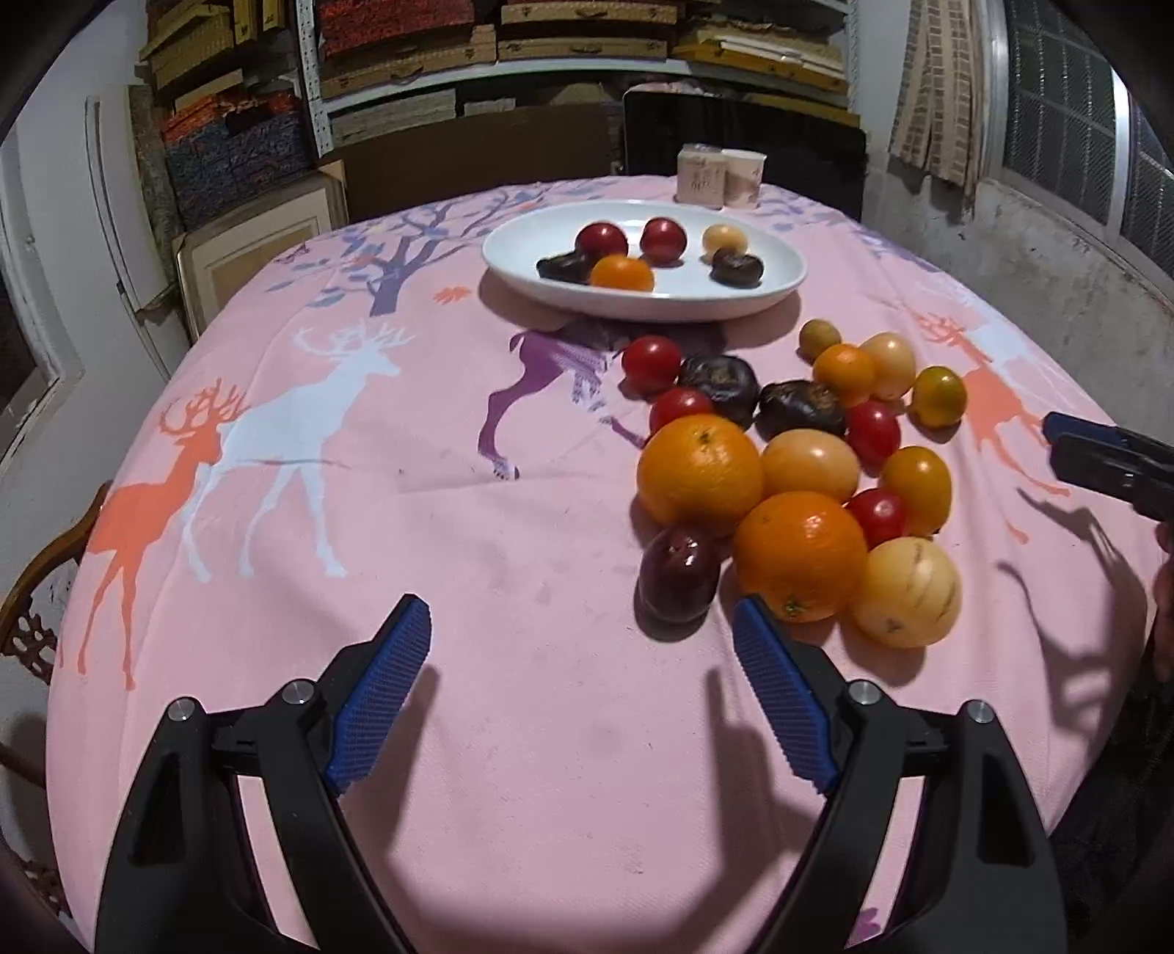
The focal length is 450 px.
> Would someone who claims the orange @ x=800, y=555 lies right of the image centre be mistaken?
no
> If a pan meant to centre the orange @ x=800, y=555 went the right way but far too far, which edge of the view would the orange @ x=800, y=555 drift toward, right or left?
left
